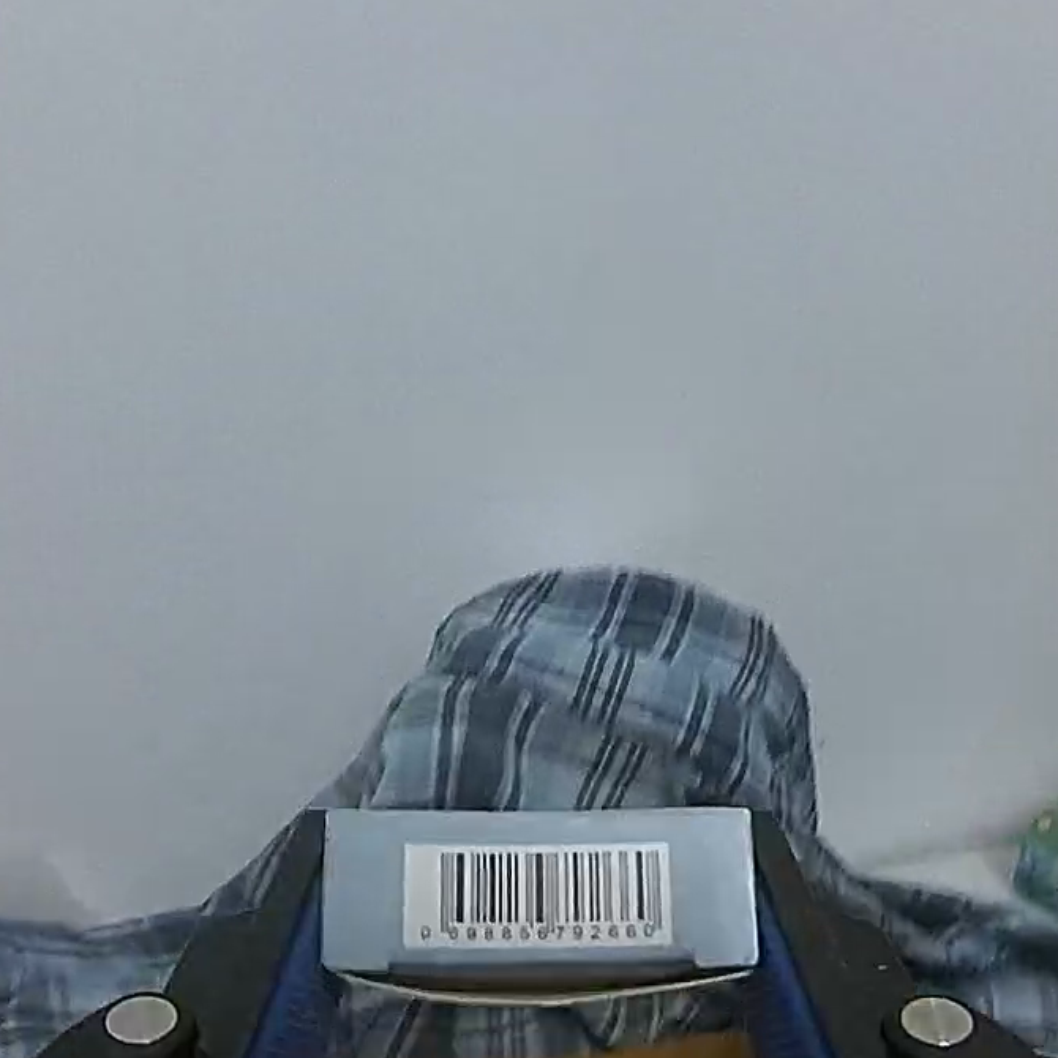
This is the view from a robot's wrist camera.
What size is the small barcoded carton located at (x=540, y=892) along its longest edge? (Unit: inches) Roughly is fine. 2 inches
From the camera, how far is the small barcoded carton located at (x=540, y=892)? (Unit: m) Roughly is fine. 0.10 metres
